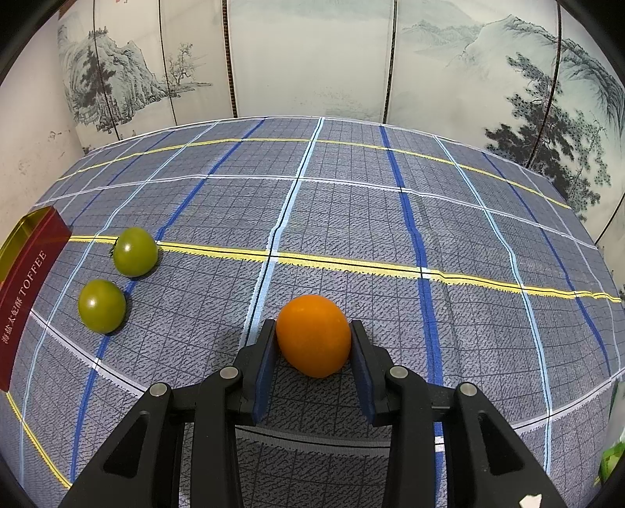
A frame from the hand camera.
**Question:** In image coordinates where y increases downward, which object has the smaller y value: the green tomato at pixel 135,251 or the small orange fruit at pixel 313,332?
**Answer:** the green tomato

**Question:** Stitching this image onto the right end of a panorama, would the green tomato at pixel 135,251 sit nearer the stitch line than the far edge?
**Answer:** yes

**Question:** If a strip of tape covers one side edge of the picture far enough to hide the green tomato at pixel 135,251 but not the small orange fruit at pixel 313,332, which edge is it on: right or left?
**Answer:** left

